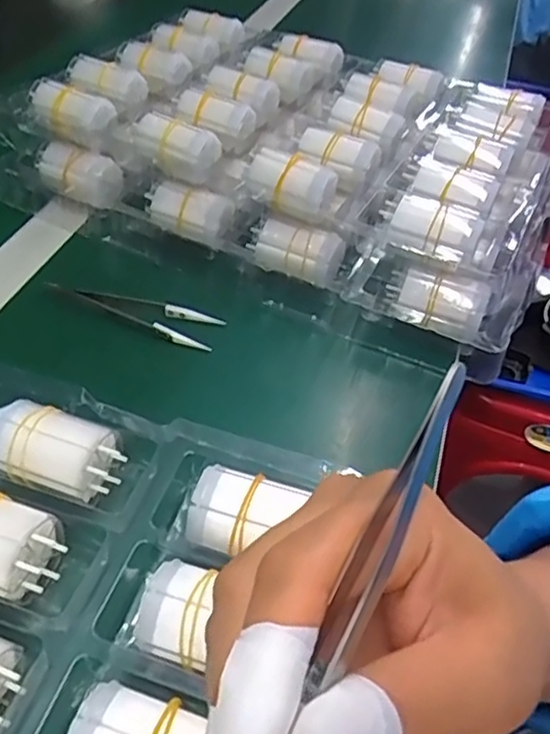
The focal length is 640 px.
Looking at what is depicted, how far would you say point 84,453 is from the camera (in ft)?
1.022

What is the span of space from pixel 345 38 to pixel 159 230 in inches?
52.37

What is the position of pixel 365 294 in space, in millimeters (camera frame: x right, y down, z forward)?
(61, -49, 431)

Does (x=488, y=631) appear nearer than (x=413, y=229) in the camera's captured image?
Yes

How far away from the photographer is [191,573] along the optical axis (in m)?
0.274

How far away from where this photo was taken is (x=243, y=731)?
13.0 cm

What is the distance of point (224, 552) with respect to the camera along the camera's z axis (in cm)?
29.9

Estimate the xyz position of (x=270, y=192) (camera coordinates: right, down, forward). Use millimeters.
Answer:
(-3, -119, 437)

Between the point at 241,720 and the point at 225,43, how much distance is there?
62.2 centimetres

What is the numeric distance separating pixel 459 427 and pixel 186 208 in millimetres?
491

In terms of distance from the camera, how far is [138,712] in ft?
0.777

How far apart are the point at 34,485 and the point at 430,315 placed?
0.255 m

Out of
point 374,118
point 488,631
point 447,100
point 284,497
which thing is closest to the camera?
point 488,631

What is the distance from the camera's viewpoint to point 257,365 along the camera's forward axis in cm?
46.2

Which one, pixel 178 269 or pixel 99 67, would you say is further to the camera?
pixel 99 67

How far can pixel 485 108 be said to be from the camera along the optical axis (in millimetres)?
538

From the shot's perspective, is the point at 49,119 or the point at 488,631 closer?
the point at 488,631

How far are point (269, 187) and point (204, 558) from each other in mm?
258

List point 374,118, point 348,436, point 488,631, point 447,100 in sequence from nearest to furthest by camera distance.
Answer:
point 488,631 → point 348,436 → point 374,118 → point 447,100

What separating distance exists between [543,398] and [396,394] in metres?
0.398

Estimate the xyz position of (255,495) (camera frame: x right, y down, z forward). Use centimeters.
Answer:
(-0.9, 5.9, 29.8)

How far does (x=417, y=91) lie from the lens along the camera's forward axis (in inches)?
21.76

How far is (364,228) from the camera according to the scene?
0.423m
